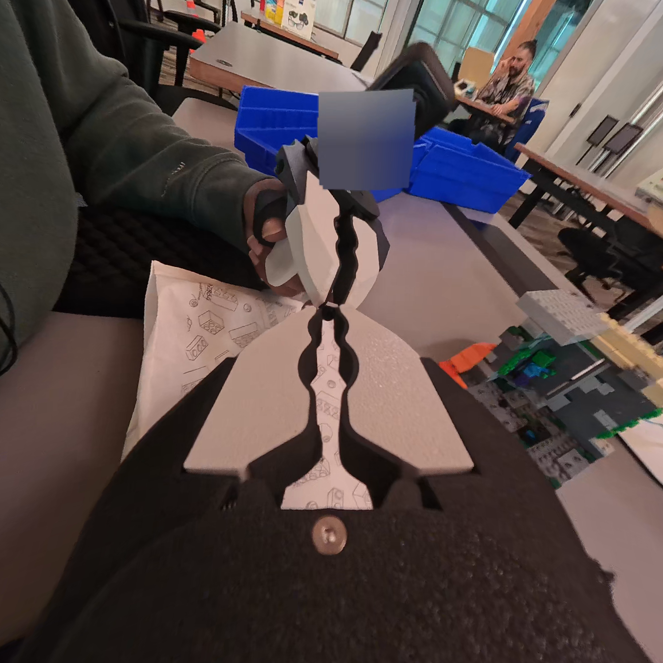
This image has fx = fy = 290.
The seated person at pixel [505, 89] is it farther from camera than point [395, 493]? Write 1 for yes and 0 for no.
1

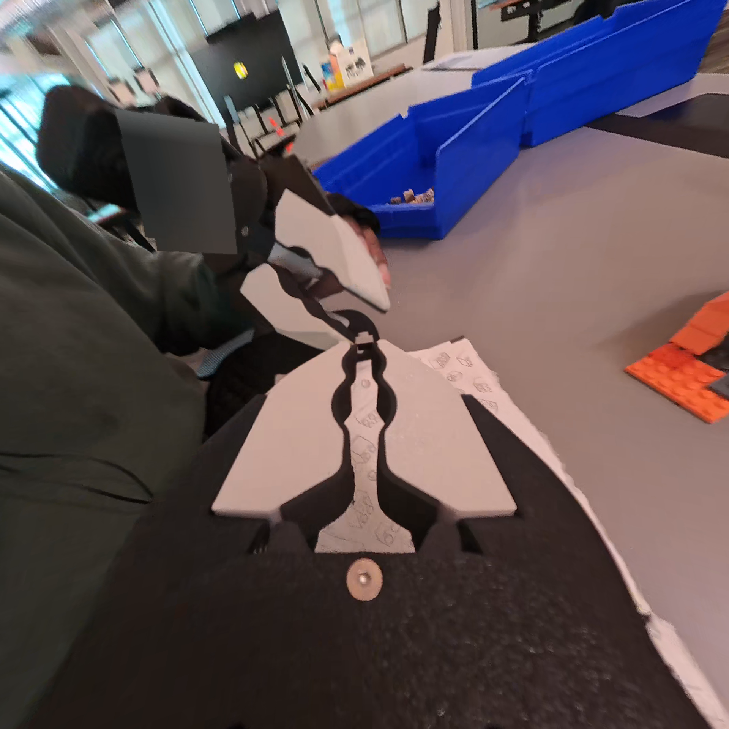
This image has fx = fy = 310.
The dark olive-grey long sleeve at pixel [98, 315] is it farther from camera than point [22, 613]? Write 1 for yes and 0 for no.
1

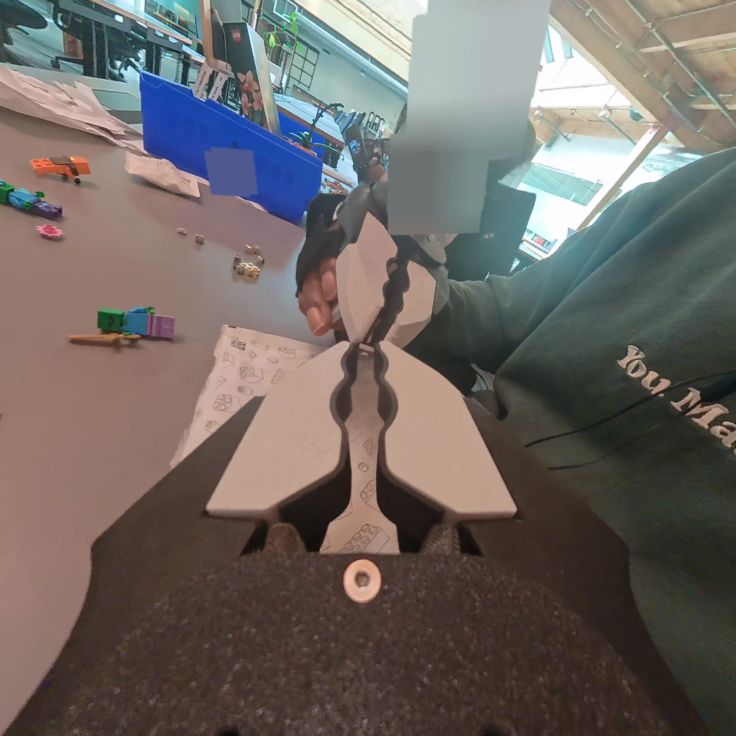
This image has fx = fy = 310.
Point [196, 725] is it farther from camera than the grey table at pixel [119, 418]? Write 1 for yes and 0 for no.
0

